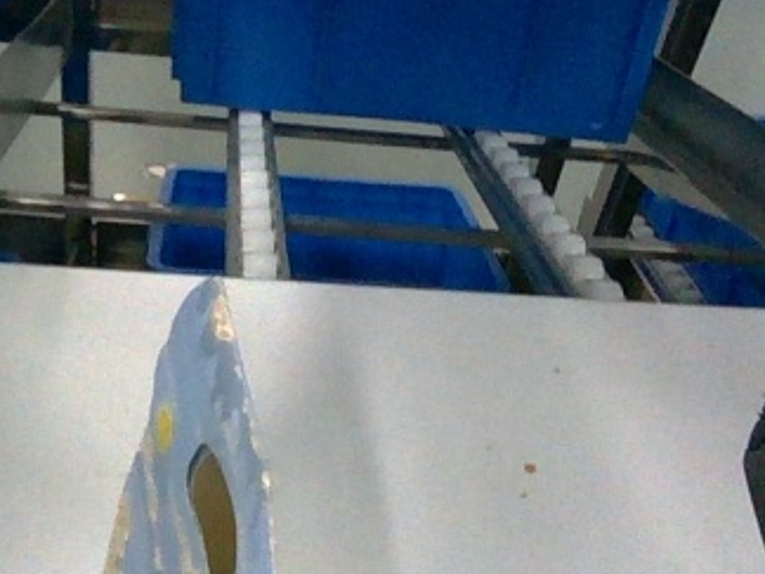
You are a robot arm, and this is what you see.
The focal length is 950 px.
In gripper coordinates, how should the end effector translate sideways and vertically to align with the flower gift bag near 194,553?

left 3 cm and down 10 cm

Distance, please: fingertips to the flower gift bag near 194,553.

13 cm

